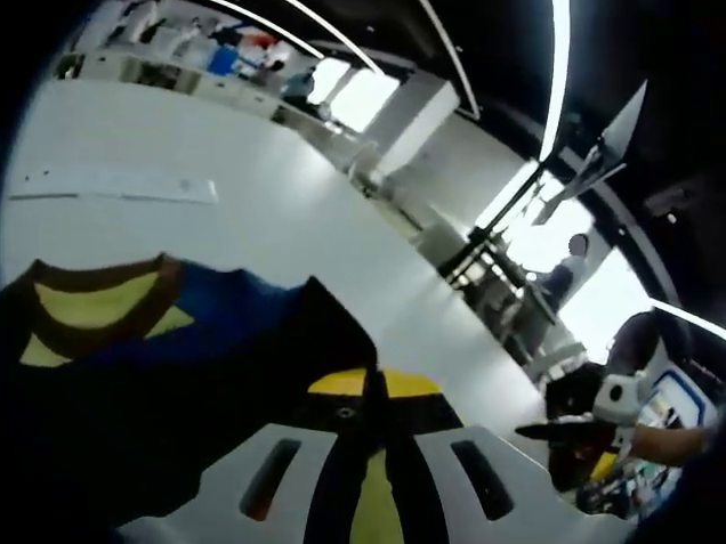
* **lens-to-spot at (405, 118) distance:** 3.33 m
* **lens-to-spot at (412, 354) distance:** 0.24 m
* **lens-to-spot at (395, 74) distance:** 3.70 m
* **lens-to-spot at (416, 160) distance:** 4.20 m
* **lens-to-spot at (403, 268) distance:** 0.42 m
